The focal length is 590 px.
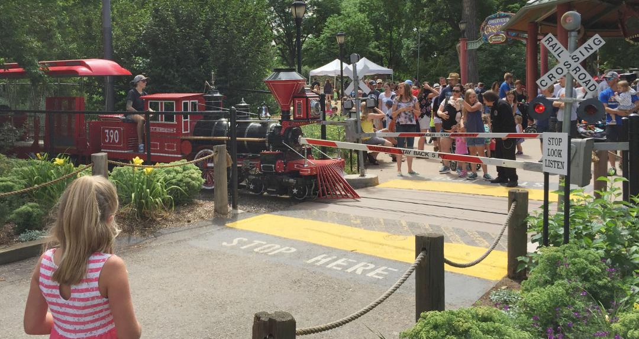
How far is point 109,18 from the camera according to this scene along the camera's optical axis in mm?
15055

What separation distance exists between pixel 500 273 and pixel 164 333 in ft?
11.3

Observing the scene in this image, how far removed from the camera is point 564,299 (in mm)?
3631

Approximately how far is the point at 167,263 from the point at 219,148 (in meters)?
2.69

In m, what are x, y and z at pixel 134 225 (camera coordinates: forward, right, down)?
(8.08, -2.54, 0.77)

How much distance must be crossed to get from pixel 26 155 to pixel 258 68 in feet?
30.4

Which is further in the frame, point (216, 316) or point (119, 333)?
point (216, 316)

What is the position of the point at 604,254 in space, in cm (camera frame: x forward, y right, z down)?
(458, 221, 66)

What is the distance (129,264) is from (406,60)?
44.1 m

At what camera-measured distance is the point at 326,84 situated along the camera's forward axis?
39.0 metres

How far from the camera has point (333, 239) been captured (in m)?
7.66

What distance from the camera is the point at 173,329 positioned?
489cm

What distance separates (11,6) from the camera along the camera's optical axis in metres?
11.8

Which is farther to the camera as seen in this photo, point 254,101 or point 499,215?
point 254,101

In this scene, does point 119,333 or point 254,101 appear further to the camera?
point 254,101

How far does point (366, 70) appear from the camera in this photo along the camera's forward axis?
29422 millimetres

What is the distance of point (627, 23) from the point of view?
14.2m

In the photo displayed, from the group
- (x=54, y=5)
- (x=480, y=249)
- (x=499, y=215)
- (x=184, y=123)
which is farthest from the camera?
(x=54, y=5)

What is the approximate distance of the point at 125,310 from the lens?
2539mm

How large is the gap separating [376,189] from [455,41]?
35.1 m

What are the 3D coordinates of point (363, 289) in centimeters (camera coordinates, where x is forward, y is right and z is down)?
(578, 43, 118)

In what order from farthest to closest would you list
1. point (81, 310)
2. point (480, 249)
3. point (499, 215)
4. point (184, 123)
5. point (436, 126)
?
point (436, 126), point (184, 123), point (499, 215), point (480, 249), point (81, 310)

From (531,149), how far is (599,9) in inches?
162
